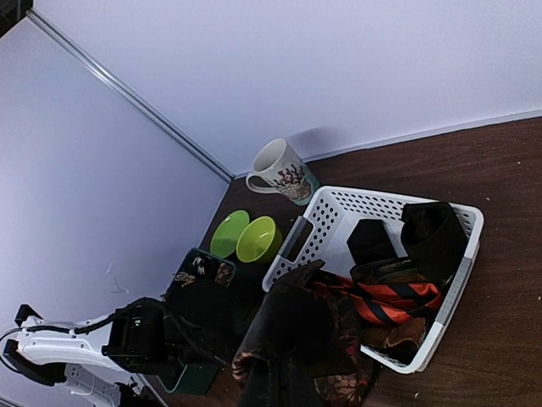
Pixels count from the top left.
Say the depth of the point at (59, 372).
It's 0.332 meters away.
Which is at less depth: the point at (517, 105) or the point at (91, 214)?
The point at (517, 105), I think.
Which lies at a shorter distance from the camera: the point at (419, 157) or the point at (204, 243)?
That's the point at (419, 157).
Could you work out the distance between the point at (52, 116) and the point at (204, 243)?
The distance is about 0.615 meters.
